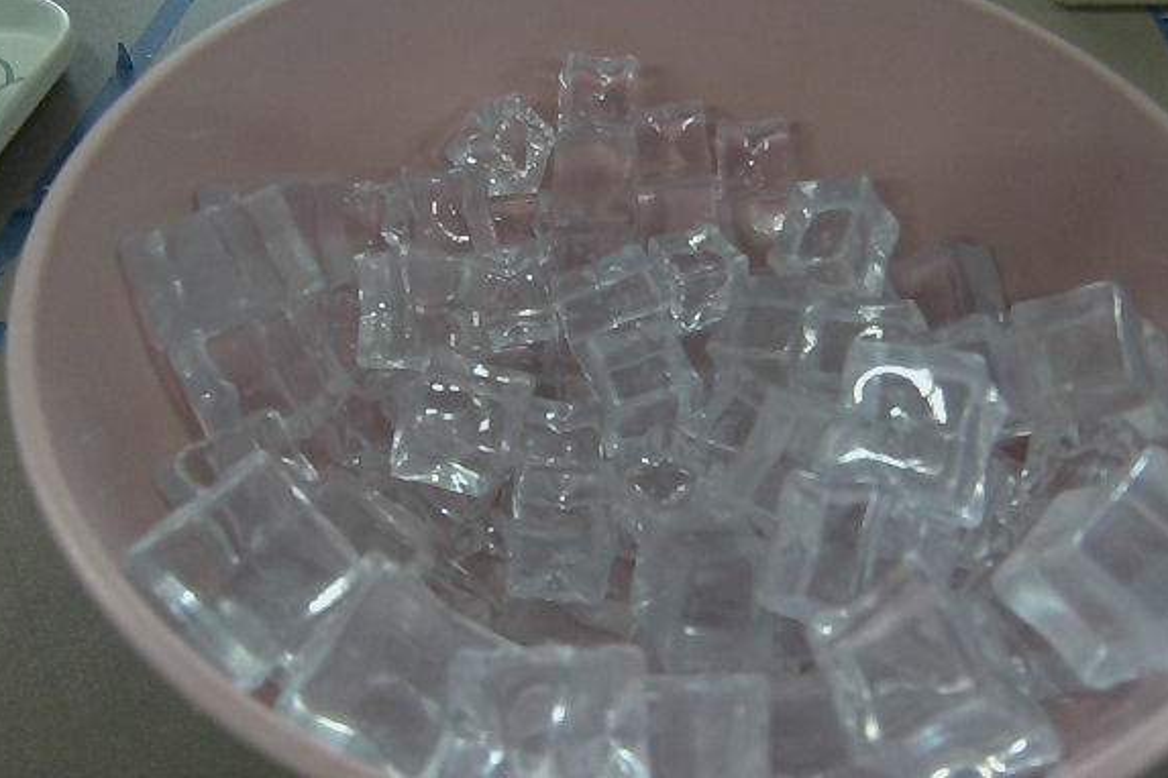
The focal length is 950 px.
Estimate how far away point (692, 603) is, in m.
0.17
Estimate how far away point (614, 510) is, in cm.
18.3
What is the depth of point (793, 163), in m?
0.24
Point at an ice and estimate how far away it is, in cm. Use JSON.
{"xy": [245, 563], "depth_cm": 13.3}
